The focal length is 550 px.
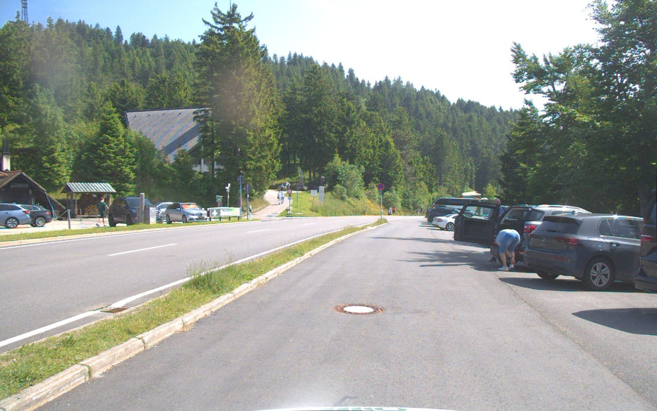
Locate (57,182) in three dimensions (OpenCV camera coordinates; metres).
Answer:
(-24.52, -1.66, 49.04)

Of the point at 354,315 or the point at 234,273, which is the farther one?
the point at 234,273

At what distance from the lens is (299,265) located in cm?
1327

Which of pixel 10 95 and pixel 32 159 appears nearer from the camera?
pixel 32 159

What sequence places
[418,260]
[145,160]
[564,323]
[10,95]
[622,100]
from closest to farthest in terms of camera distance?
[564,323]
[418,260]
[622,100]
[145,160]
[10,95]

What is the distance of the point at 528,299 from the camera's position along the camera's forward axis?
30.3 ft

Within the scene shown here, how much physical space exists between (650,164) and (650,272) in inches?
415

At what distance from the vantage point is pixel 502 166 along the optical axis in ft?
185

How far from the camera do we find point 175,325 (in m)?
6.50

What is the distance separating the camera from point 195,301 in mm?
7833

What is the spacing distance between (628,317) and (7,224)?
33645mm

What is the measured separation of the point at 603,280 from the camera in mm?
10739

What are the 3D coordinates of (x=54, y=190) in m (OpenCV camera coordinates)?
(-24.92, -0.96, 49.32)

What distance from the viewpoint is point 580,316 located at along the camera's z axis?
313 inches

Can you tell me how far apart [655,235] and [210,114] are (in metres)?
67.9

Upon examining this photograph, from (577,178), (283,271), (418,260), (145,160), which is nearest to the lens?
(283,271)

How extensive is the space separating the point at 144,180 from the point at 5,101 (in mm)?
36720

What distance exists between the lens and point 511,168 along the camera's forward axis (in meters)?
54.4

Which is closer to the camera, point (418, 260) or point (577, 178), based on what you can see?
point (418, 260)

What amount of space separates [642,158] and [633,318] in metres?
11.1

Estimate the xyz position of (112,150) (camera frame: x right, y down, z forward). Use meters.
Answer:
(-20.74, -4.59, 51.86)

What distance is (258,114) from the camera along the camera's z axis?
57.4m

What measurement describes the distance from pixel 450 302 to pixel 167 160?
2517 inches
